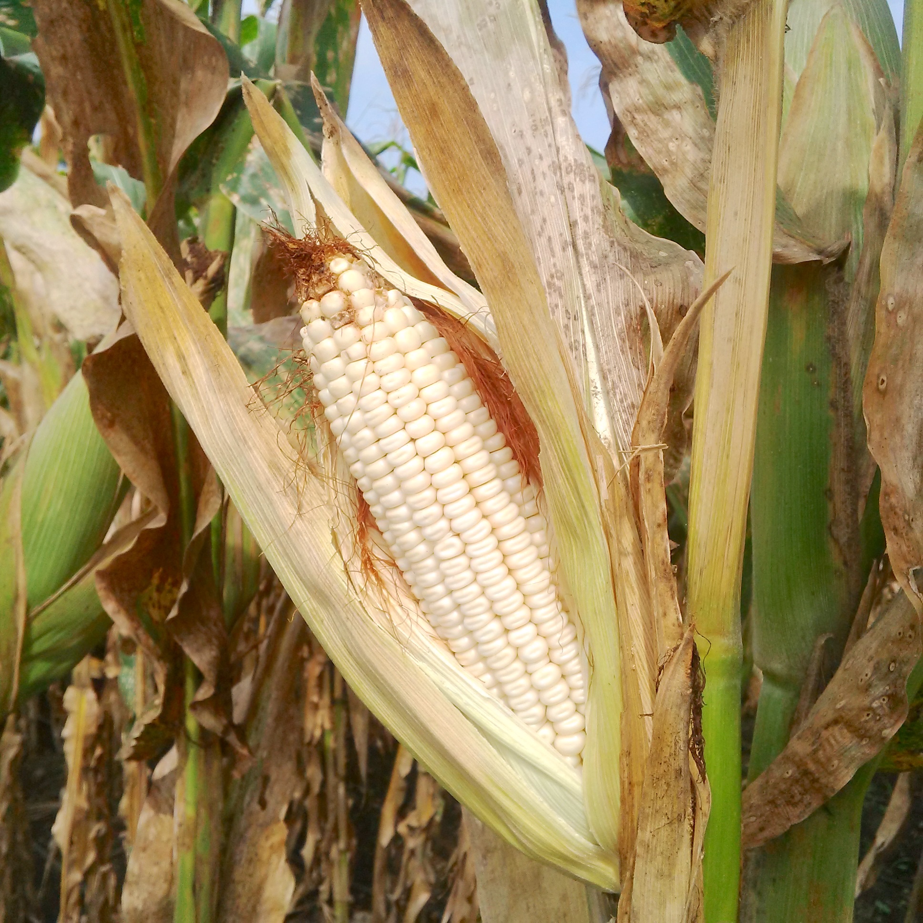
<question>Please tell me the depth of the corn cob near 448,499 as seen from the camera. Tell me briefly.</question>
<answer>The depth is 33 cm.</answer>
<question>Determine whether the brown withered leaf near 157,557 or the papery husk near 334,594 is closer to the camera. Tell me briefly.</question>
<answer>The papery husk is nearer the lens.</answer>
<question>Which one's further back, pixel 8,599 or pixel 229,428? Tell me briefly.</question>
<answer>Pixel 8,599 is deeper.</answer>
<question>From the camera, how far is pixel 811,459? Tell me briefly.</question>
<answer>Close to 35 cm.</answer>
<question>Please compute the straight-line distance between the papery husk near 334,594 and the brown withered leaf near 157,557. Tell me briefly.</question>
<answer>Close to 15 cm.</answer>
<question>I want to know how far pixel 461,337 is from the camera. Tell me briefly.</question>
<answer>The depth is 35 cm.</answer>
